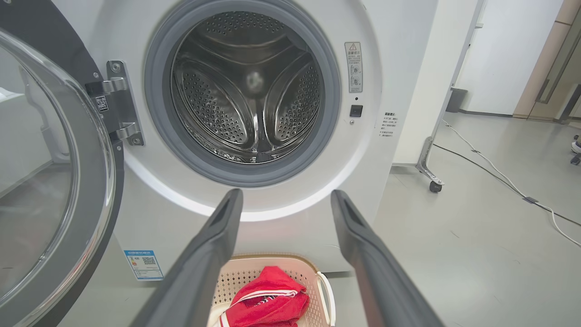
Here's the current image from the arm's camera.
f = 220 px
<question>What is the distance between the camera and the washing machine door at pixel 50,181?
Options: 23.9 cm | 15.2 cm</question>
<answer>23.9 cm</answer>
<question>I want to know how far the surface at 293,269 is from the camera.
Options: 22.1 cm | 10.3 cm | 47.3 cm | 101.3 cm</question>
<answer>47.3 cm</answer>
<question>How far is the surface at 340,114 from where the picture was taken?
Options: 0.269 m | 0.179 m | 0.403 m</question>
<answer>0.403 m</answer>
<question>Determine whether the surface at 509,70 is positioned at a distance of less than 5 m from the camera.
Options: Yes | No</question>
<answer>Yes</answer>
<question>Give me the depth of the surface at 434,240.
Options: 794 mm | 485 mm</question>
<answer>794 mm</answer>
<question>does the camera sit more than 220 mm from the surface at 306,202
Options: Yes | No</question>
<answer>Yes</answer>
